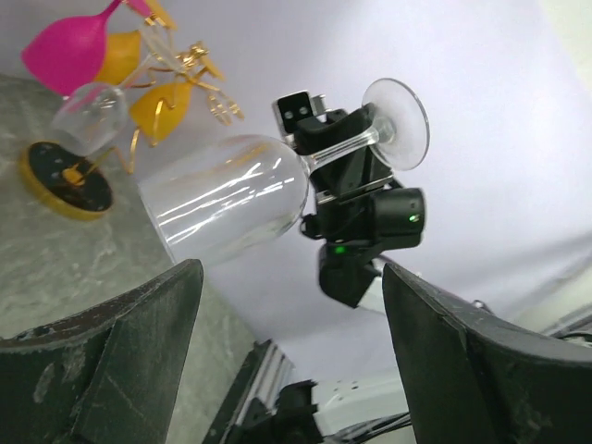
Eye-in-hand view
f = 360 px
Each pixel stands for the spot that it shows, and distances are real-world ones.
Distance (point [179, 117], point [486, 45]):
60.9 centimeters
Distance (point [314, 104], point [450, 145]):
45.6 centimeters
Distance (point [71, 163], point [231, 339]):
44.7 centimeters
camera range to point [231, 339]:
74.5 centimeters
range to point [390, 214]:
41.0 centimeters
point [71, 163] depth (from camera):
62.9 centimeters
